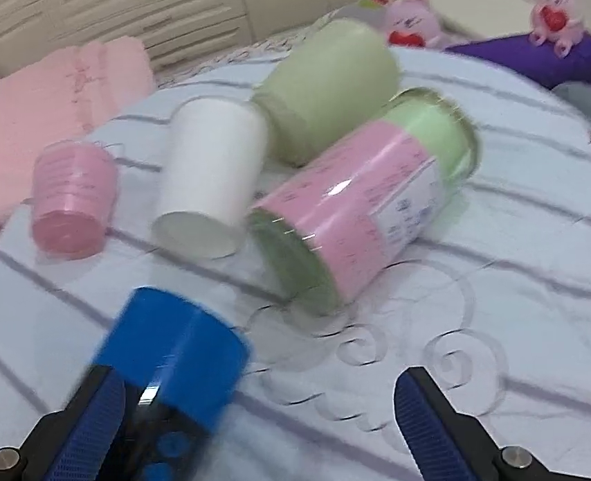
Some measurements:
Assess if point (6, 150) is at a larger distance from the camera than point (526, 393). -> yes
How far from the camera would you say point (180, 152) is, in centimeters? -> 24.7 centimetres
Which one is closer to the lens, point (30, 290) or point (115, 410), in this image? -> point (115, 410)
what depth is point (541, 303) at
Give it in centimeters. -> 20.2 centimetres
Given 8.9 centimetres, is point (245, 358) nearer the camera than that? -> no
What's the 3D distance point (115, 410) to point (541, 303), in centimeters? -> 20.8 centimetres
